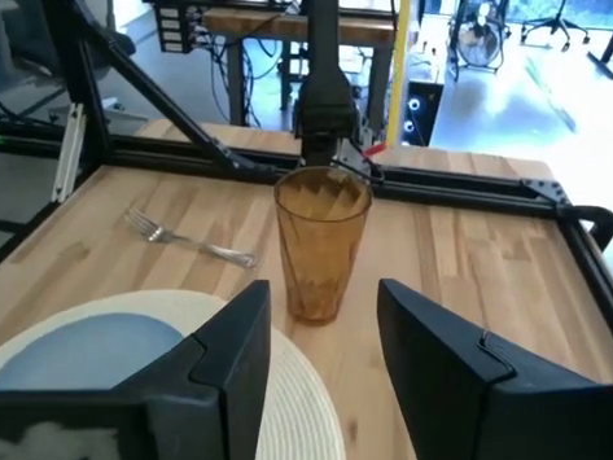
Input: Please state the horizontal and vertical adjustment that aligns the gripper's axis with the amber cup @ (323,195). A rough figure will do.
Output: right: 2 cm / down: 6 cm
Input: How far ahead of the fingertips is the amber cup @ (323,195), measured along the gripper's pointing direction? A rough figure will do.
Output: around 31 cm
